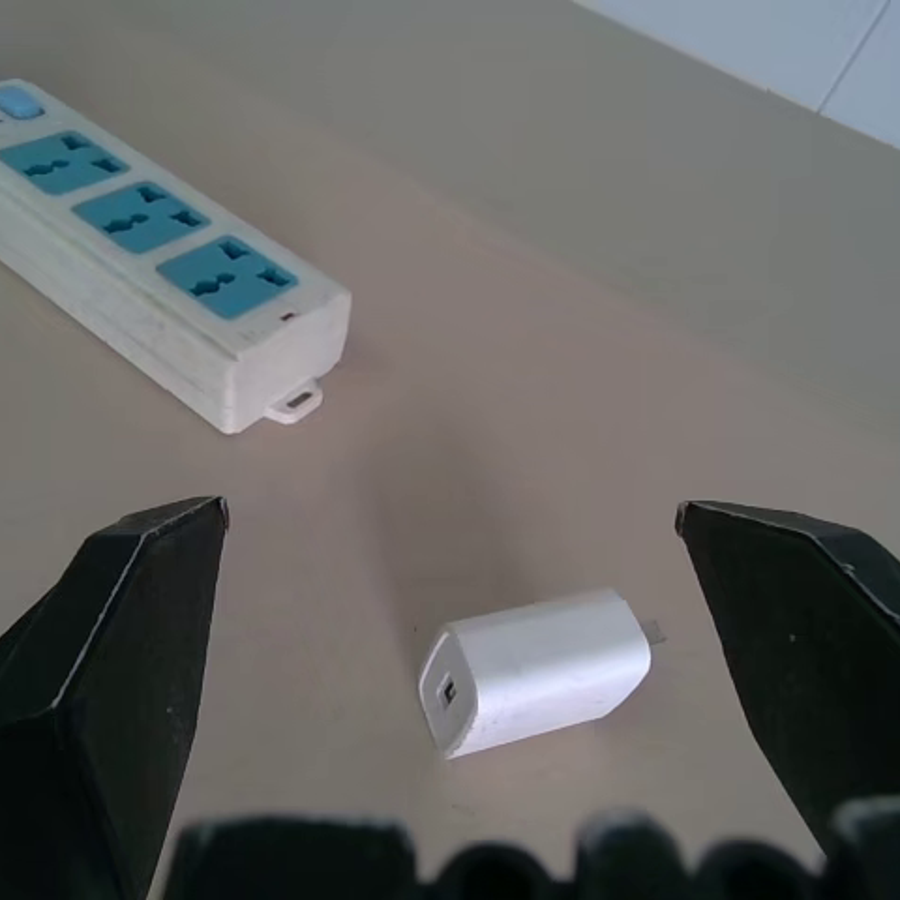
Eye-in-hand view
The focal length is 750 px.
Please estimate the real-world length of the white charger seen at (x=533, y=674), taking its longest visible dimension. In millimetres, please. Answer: 60 millimetres, roughly.
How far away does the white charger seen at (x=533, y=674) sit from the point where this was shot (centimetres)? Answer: Close to 17.4 centimetres.
